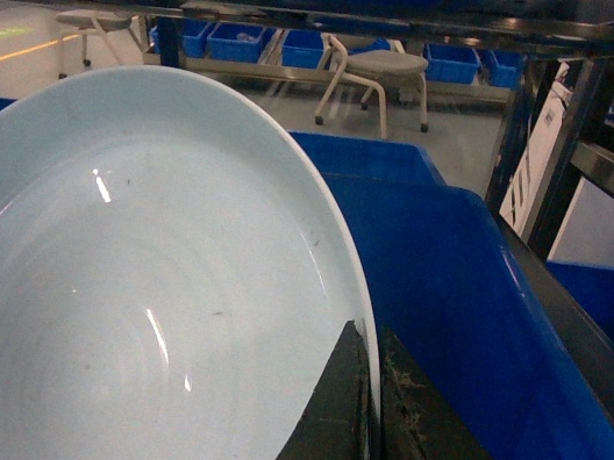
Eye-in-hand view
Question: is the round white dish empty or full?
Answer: empty

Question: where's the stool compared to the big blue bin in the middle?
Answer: the stool is on the floor behind the big blue bin.

Question: What's the distance from my viewpoint to the surface at [163, 237]? (Unit: cm)
Answer: 14

Question: Between the surface at [273, 202] and the surface at [575, 433], what's closest to the camera?
Answer: surface at [273, 202]

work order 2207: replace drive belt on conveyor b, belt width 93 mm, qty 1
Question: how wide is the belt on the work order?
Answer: 93 mm

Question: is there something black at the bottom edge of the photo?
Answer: yes, there's something black at the bottom edge.

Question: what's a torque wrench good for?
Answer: it lets you tighten a bolt to a set torque so it's not too loose or too tight.

